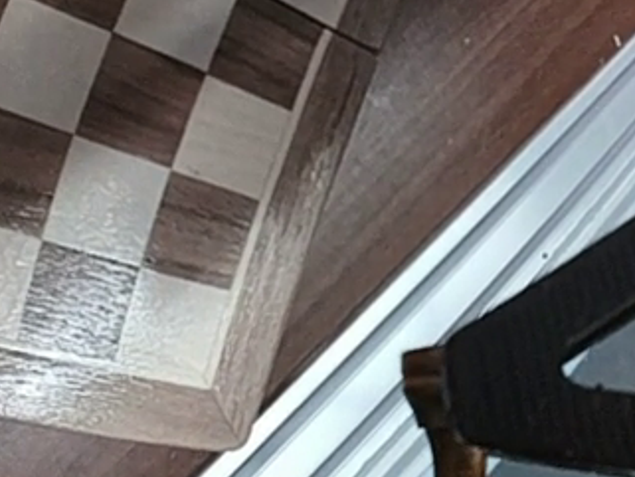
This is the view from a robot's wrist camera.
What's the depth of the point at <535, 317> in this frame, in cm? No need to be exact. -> 8cm from the camera.
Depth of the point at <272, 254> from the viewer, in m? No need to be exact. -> Approximately 0.21m.
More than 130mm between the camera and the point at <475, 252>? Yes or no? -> yes
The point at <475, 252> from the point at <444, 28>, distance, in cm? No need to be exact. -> They're about 10cm apart.
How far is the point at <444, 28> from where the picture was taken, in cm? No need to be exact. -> It's about 26cm away.
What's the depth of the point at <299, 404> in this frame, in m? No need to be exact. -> It's about 0.26m away.
